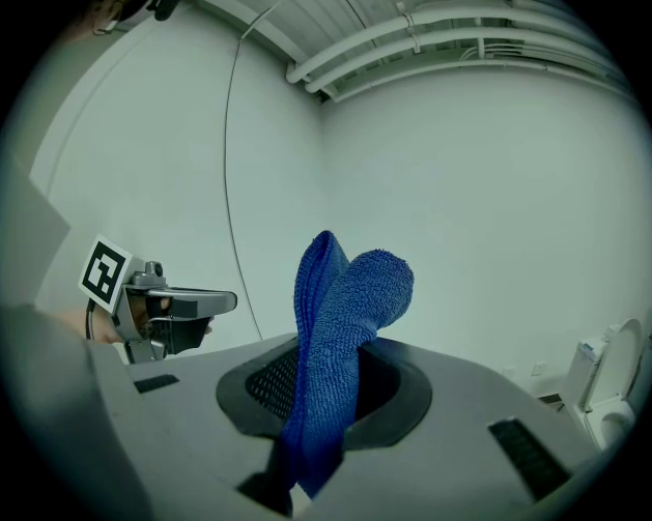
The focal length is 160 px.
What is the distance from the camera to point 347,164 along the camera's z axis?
41.99 inches

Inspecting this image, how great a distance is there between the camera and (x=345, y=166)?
107.8 cm

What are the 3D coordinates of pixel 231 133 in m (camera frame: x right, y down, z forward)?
(-0.445, -0.596, 0.546)

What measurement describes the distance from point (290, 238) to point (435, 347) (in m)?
1.153

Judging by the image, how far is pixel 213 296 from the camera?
157 millimetres

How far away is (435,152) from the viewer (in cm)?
74.2

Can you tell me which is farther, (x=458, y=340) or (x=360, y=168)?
(x=360, y=168)

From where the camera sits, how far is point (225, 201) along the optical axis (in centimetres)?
55.6

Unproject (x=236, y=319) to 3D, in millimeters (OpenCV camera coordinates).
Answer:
(-365, 242, 572)

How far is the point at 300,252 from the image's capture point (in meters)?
0.917

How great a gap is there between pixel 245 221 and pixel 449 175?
3.774 ft

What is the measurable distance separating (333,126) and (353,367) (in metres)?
1.583

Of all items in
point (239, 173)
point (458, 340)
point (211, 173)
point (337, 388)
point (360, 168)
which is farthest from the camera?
point (360, 168)

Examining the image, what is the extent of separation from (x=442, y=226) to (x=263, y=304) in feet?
3.471

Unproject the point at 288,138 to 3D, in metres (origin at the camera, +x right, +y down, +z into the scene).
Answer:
(-0.245, -0.796, 0.851)

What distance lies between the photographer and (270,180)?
0.742m

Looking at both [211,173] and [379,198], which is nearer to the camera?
[211,173]

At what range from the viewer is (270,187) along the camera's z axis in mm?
743

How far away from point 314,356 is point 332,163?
4.427 ft

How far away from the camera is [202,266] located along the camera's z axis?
0.481m

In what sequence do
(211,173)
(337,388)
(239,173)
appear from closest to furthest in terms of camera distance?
(337,388) → (211,173) → (239,173)

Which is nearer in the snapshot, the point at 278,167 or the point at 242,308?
the point at 242,308

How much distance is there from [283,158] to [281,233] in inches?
18.17
